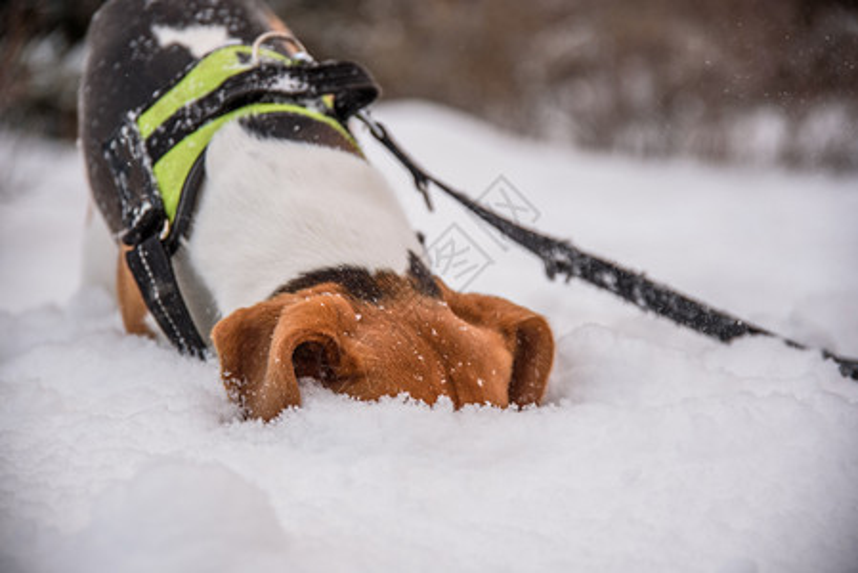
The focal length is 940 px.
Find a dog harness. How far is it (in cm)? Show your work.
Location: (184, 142)
Endpoints: (127, 260), (299, 54)
Span in the image = sqrt((299 - 127)^2 + (260 - 54)^2) = 268 px
Actual span ≈ 17.8 cm
Distance = focal length * actual span / span in the image = 940 * 17.8 / 268 = 62.4 cm
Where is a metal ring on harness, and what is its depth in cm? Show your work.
Location: (281, 37)
Endpoints: (253, 44), (306, 48)
Span in the image = sqrt((306 - 253)^2 + (48 - 44)^2) = 53 px
Actual span ≈ 3.9 cm
Distance = focal length * actual span / span in the image = 940 * 3.9 / 53 = 69.2 cm
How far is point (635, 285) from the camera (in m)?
0.640
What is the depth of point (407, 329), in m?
0.521
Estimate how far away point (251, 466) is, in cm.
46.7
